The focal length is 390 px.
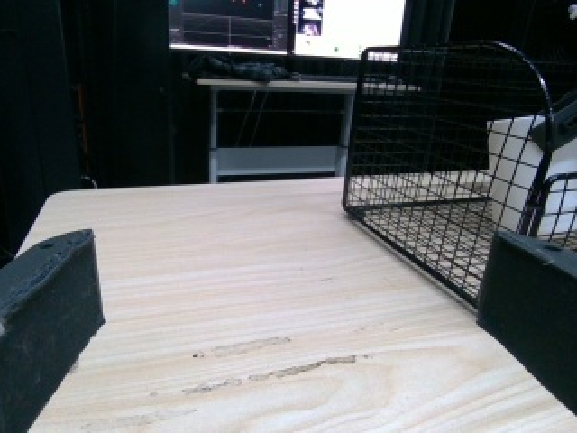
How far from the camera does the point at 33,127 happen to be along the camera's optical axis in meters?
1.232

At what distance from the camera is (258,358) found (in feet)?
0.702

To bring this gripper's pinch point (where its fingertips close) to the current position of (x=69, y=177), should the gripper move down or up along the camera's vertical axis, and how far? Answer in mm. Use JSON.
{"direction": "up", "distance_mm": 145}

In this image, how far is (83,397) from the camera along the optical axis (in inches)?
6.99

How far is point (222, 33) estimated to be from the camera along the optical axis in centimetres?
196.7

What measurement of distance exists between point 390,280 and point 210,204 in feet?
0.705

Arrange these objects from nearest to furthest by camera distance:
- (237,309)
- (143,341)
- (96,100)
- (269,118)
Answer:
(143,341) < (237,309) < (96,100) < (269,118)

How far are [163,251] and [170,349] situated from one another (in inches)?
4.92

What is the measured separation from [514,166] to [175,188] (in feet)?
1.151

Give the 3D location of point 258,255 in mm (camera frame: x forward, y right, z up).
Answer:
(332, -26, -33)

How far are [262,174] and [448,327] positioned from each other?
1.664 m

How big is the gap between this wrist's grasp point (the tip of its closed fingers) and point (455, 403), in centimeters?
14.3

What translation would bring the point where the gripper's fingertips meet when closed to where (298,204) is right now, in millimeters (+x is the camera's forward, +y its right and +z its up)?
(337, 11, 21)

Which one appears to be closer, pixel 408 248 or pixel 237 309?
pixel 237 309

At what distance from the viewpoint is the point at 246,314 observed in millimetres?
251

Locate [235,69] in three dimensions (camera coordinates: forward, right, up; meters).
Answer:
(1.705, -0.236, 0.646)

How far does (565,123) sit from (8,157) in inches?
58.67

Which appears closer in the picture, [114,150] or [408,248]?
[408,248]

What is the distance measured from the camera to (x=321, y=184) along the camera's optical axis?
530 mm

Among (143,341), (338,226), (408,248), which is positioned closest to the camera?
(143,341)

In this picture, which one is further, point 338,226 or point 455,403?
point 338,226

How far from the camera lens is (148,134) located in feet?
5.699

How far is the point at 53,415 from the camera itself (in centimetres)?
16.6

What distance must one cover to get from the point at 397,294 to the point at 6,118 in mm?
1408

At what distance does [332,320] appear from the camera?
253 mm

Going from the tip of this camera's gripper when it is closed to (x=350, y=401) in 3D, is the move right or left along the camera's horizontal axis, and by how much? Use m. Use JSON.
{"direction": "right", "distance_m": 0.030}

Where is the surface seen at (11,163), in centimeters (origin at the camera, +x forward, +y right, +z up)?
(124.9, -94.3, 18.2)
